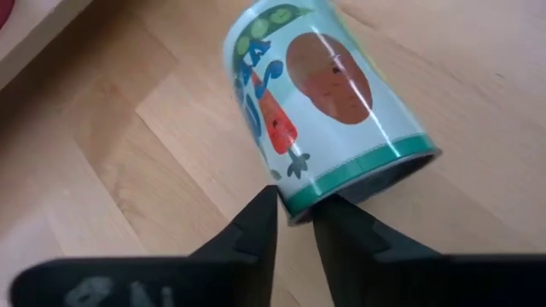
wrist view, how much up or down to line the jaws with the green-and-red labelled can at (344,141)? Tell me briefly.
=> 0.030 m up.
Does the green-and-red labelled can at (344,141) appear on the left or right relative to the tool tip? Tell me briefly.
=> Hmm, right.
